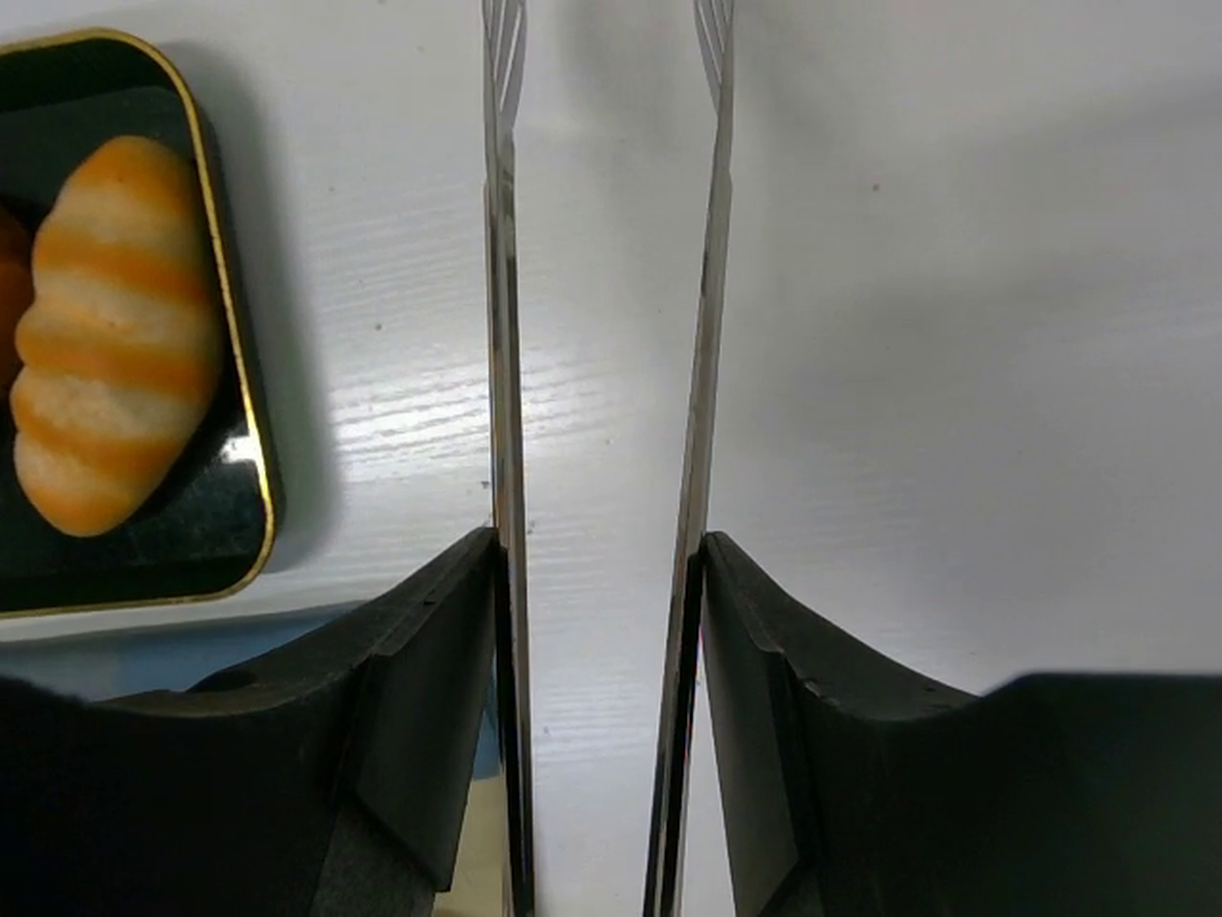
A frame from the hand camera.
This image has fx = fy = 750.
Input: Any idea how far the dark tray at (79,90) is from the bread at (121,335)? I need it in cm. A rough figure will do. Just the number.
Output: 9
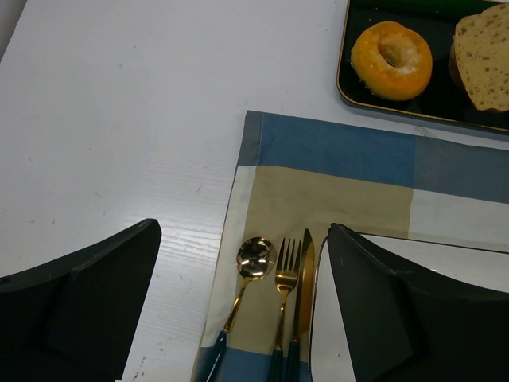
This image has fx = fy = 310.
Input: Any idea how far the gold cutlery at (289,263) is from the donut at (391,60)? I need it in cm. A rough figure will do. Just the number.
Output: 27
